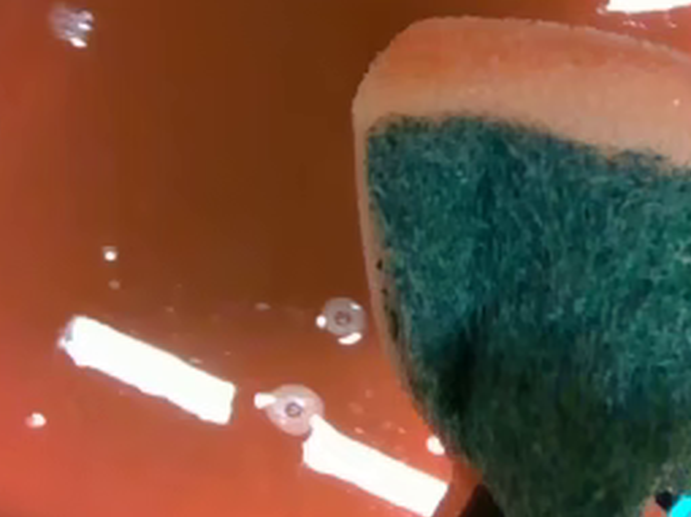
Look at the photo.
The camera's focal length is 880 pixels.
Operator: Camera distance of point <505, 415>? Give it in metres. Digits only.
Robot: 0.077
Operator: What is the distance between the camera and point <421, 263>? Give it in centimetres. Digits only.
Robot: 7.9
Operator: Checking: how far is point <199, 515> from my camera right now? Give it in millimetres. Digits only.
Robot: 245
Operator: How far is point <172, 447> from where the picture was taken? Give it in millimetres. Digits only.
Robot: 237
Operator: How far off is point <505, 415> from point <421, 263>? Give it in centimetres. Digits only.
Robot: 1.5
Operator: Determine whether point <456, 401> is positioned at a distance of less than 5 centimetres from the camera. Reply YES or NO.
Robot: NO
